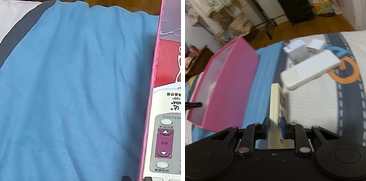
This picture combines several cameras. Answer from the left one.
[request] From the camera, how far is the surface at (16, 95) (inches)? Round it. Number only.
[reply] 11
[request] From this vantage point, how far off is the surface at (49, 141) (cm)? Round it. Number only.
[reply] 25
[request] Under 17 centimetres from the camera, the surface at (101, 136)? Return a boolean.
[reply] False
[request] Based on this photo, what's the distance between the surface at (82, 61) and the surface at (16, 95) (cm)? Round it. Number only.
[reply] 9
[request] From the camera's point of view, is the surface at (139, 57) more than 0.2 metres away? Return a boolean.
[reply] True
